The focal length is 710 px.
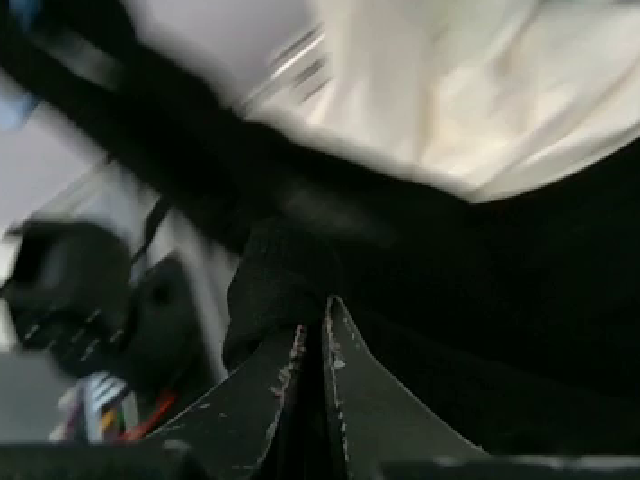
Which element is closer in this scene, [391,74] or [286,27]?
[391,74]

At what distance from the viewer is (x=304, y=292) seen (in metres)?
0.14

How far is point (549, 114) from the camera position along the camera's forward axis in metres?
0.41

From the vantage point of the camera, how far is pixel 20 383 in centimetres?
63.2

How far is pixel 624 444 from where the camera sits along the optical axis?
295 mm

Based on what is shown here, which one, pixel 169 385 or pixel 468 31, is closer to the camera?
pixel 468 31

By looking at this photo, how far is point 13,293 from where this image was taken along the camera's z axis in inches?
16.37

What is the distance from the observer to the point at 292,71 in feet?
2.02

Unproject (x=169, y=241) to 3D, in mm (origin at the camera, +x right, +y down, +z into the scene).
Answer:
(-130, 1, 614)

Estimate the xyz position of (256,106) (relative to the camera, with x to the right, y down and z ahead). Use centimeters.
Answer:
(-6.1, -12.8, 67.4)

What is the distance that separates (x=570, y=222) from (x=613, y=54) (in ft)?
0.36

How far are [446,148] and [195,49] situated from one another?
0.36 metres

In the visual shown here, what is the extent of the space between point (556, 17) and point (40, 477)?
46.7 centimetres

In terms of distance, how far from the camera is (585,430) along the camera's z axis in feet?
0.93

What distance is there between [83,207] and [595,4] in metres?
0.53

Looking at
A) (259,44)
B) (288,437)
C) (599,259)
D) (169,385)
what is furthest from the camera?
(259,44)

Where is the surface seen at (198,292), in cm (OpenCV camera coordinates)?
(-9.5, 4.0, 55.5)

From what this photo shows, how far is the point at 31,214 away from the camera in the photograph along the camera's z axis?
777mm

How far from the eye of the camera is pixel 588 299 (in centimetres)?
34.3

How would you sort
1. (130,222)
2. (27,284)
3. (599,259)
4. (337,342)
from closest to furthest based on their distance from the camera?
(337,342)
(599,259)
(27,284)
(130,222)

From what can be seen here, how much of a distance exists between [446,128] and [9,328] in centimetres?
29.7

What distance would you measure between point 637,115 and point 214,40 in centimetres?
44.9

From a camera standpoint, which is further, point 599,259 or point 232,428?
point 599,259
